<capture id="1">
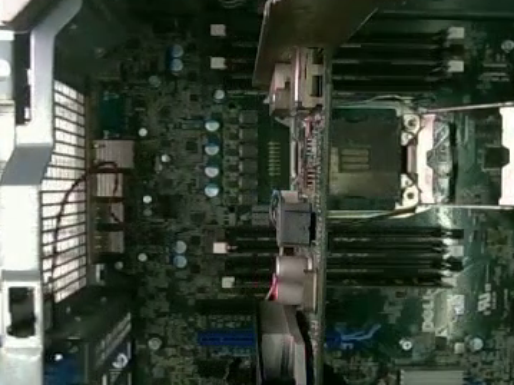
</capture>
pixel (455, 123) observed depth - 36.4 centimetres.
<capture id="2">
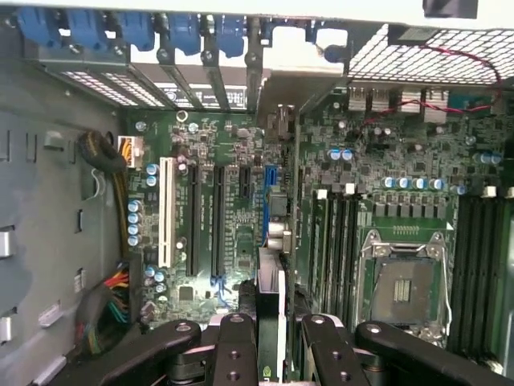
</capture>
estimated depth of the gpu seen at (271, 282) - 13.4 centimetres.
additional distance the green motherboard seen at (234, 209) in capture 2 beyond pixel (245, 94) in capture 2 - 6.0 centimetres.
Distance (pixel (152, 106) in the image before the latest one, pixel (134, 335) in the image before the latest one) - 15.0 centimetres.
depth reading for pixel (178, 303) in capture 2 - 26.3 centimetres.
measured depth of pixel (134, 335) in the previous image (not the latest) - 36.6 centimetres.
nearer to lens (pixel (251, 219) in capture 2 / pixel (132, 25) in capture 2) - Pixel (132, 25) in capture 2.
